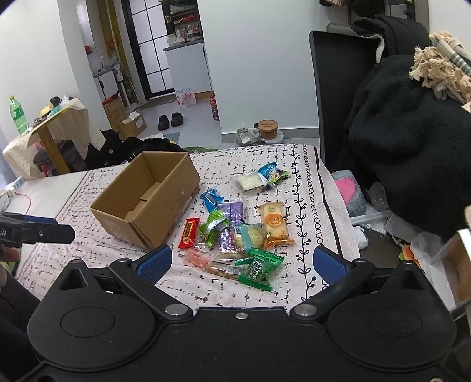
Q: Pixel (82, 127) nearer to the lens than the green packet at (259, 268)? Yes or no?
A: No
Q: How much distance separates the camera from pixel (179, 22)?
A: Maybe 220.8 centimetres.
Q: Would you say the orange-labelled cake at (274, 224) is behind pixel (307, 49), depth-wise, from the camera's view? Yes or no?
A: No
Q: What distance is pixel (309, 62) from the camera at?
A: I'd estimate 119.2 centimetres.
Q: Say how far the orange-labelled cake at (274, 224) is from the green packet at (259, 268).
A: The distance is about 9.2 centimetres.
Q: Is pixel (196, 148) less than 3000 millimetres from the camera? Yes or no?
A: Yes
